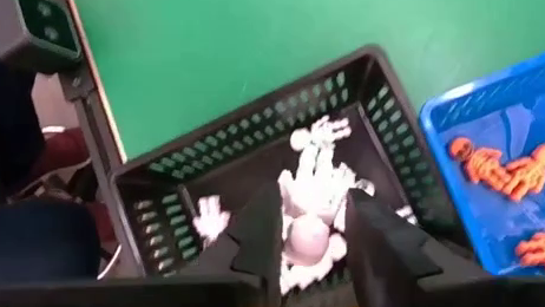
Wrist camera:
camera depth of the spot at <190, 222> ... 23.5 centimeters.
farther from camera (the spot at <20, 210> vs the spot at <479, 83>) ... The spot at <20, 210>.
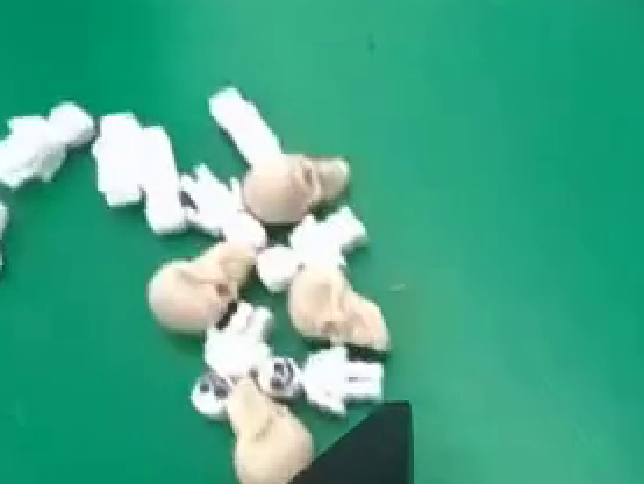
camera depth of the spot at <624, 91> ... 25.7 centimeters.
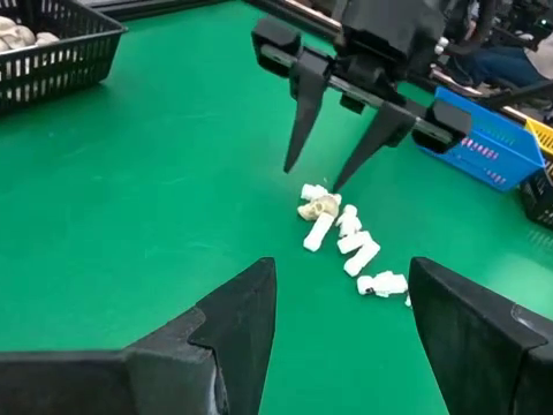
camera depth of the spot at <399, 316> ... 26.2 centimeters.
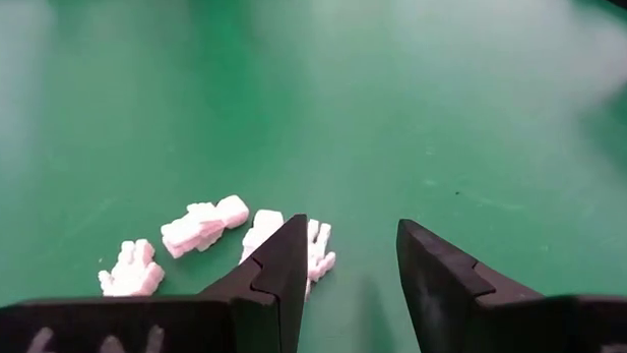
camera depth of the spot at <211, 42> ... 25.2 centimeters.
